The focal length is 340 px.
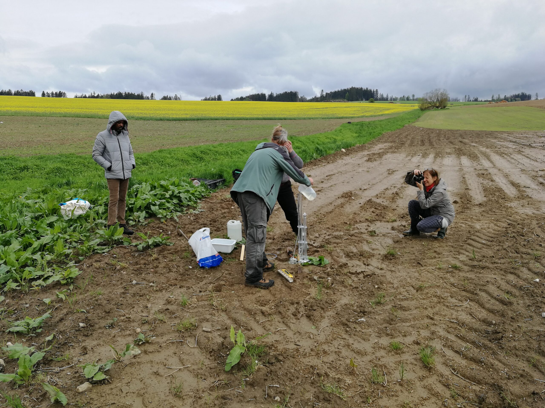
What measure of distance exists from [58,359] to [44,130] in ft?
88.7

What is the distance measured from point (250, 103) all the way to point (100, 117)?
128ft

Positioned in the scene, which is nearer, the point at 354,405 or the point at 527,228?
the point at 354,405

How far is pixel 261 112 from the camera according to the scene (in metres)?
51.7

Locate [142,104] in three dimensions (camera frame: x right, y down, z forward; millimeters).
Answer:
(-22206, -17060, 58500)

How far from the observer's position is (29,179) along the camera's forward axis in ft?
34.2

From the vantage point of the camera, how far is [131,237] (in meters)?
6.33

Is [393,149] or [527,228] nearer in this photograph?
[527,228]

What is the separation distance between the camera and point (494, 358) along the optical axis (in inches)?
129

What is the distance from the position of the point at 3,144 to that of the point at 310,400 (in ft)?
69.9

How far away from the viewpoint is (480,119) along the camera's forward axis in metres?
41.2

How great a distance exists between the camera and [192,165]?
42.2 feet

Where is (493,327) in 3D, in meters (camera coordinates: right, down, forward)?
(2.40, 1.34, 3.71)

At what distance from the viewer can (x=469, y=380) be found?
3.04 meters

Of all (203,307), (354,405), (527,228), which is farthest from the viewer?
(527,228)

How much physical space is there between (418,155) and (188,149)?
10.5m

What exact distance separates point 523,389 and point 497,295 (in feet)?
5.14

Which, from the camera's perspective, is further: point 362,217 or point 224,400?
point 362,217

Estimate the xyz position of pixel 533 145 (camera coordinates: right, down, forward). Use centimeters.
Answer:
(1408, -317, 1839)

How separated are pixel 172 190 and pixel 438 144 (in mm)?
16632

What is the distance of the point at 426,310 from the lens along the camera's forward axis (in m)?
4.07

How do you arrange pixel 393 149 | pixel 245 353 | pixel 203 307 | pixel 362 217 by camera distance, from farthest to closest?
pixel 393 149 → pixel 362 217 → pixel 203 307 → pixel 245 353

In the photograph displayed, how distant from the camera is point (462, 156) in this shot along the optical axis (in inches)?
594
